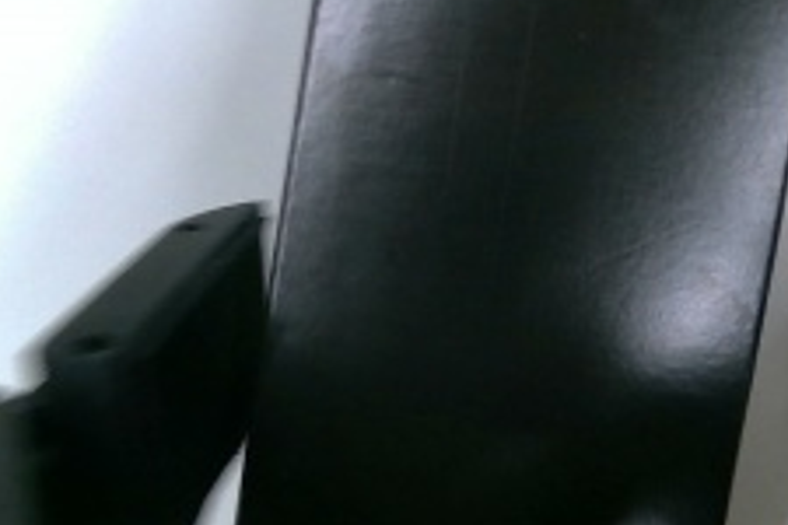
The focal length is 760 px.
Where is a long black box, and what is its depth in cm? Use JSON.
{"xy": [544, 236], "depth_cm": 7.8}
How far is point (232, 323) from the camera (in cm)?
8.4
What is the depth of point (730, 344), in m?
0.078
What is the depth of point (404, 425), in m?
0.080
